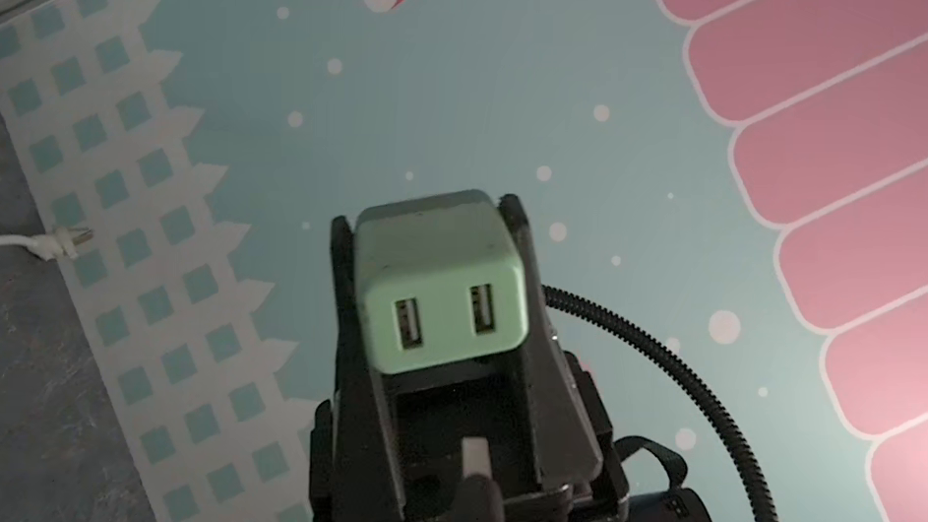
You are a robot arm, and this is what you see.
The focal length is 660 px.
> need width of the mint-green plastic charger cube at x=434, y=249
a. 4cm
b. 19cm
c. 9cm
a
> the depth at the mint-green plastic charger cube at x=434, y=249?
a. 26cm
b. 17cm
c. 40cm
d. 63cm
b
